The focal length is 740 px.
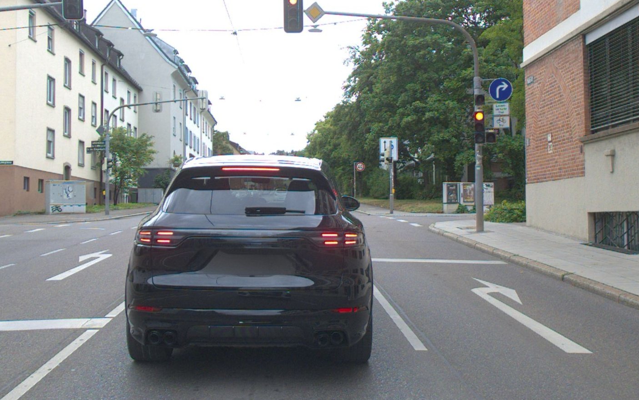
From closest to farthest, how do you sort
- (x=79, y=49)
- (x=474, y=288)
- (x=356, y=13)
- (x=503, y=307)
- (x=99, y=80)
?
(x=503, y=307) < (x=474, y=288) < (x=356, y=13) < (x=79, y=49) < (x=99, y=80)

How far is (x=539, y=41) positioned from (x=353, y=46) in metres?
36.6

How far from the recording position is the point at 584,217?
53.7 ft

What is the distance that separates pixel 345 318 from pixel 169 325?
1.27m

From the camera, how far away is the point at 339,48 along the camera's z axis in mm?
55414

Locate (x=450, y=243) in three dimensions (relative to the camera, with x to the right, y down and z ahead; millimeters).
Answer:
(3144, 988, 17804)

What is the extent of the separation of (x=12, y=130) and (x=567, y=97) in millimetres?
28643

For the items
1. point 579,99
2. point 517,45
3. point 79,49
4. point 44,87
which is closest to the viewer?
point 579,99

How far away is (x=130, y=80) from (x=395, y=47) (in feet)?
109

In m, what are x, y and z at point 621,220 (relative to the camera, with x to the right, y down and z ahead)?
(6.07, 0.38, 14.91)

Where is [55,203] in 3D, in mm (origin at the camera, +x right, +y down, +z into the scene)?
(-13539, 167, 37485)

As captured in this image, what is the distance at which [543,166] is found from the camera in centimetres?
1888

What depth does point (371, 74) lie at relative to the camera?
51.3 metres

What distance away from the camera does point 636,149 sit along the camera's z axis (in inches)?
545

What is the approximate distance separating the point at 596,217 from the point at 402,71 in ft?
93.1

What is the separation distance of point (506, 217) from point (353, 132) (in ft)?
110

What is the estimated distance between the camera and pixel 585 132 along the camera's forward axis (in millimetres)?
16327

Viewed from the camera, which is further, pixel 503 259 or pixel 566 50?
pixel 566 50

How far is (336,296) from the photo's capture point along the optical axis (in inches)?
210

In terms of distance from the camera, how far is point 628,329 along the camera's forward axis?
7814 millimetres

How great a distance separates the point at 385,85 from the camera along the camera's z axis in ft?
144

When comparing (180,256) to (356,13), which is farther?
(356,13)

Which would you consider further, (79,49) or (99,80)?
(99,80)
